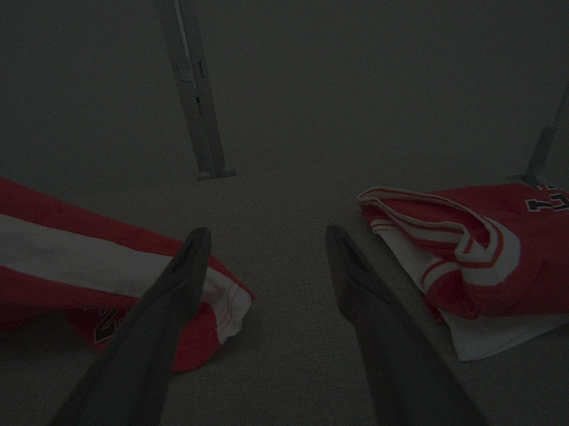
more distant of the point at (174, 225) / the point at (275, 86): point at (275, 86)
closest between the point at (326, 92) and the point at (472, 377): point at (472, 377)
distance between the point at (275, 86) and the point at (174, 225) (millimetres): 477
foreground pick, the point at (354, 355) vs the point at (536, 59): point at (354, 355)
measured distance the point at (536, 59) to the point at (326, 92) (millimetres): 543
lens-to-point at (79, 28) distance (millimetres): 526
